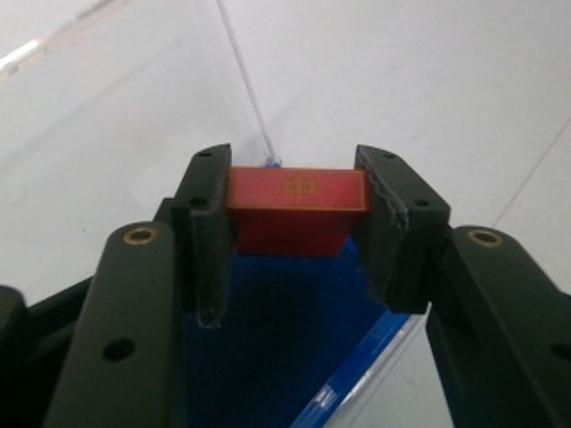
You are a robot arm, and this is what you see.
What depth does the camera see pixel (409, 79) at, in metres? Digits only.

0.212

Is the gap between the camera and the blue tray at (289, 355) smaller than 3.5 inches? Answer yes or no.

No

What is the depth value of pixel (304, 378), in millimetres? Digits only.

134

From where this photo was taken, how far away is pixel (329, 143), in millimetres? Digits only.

192

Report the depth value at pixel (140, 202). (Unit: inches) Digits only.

6.8

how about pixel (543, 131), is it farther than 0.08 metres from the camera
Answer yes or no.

Yes

